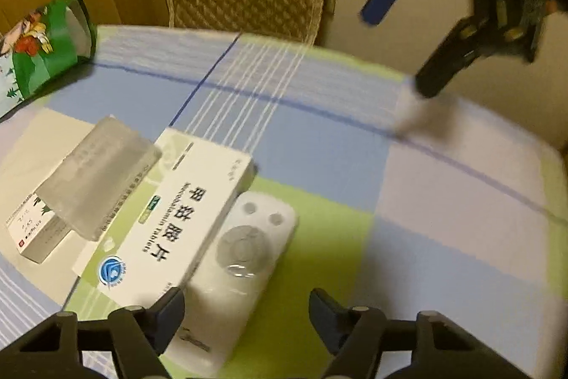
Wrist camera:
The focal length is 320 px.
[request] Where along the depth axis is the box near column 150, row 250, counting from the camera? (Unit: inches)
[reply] 6.8in
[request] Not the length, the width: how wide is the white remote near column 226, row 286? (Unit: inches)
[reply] 1.5in
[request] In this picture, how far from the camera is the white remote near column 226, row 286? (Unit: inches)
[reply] 6.8in
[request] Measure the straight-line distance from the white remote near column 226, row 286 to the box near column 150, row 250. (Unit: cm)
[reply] 4.7cm
